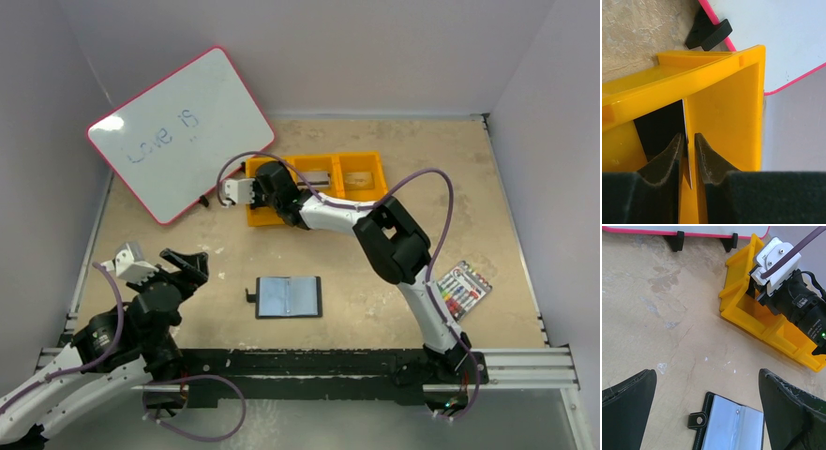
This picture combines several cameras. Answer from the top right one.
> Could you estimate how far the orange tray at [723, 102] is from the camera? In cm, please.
The orange tray at [723, 102] sits about 17.5 centimeters away.
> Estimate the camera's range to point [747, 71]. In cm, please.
About 15.0 centimeters.
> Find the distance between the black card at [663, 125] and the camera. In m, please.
Close to 0.172 meters.
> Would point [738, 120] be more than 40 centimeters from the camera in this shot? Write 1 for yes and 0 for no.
0
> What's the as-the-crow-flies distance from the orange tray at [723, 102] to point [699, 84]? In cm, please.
About 7.9 centimeters.
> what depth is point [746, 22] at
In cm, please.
It's 18.6 centimeters away.
